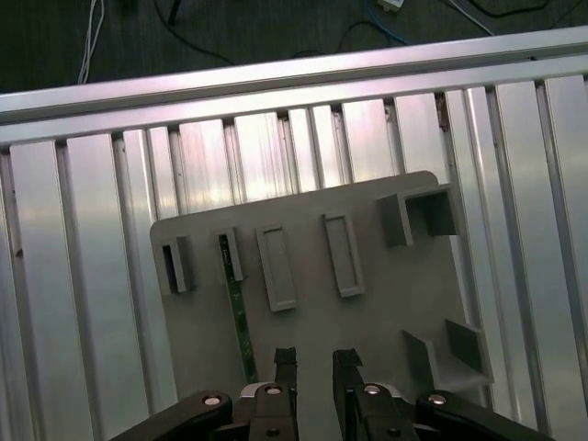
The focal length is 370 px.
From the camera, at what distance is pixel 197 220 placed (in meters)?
0.251

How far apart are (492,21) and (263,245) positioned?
1.308 meters

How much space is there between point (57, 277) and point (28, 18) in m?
1.218

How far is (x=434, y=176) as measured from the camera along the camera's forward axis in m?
0.264

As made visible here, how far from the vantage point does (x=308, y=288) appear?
25.3 cm

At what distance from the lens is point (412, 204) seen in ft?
0.853

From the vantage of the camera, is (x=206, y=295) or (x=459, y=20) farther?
(x=459, y=20)

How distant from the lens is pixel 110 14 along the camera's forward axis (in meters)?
1.080

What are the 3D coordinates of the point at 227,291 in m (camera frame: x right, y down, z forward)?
(-0.040, 0.041, 0.226)

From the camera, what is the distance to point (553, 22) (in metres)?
1.166

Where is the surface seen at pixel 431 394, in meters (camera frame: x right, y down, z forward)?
(0.042, 0.051, 0.109)

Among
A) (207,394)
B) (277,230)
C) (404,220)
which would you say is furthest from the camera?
(277,230)

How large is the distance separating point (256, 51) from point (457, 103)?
956 millimetres

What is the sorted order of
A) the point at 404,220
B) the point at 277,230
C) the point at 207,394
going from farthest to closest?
the point at 277,230 > the point at 404,220 > the point at 207,394

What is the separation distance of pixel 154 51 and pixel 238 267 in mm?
1078

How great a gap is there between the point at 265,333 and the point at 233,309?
0.117ft

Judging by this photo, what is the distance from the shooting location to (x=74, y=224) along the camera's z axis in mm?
258

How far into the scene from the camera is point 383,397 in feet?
0.351

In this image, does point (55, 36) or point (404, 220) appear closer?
point (404, 220)

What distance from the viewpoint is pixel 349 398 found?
11.6cm

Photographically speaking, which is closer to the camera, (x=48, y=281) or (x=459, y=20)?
(x=48, y=281)

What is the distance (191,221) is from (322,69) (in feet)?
0.476

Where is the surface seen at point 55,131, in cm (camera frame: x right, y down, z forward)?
(-16.8, -6.7, 25.6)
